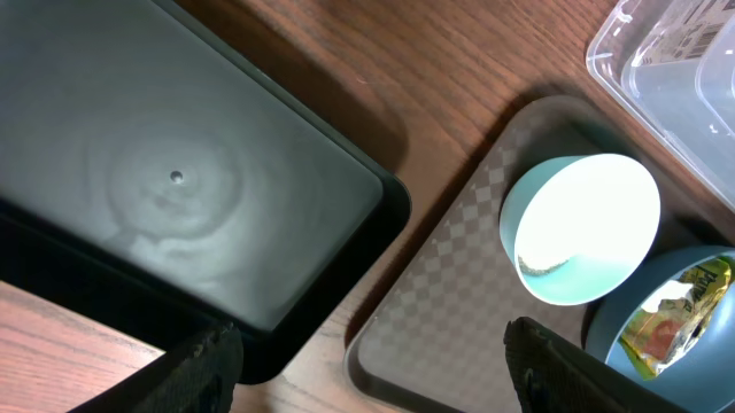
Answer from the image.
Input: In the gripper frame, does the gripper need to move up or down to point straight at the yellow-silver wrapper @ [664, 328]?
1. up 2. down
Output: 2
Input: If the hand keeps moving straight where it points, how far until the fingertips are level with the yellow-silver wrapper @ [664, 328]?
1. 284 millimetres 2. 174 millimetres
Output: 2
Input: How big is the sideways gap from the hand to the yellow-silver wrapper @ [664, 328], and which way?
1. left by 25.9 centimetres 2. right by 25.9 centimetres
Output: 2
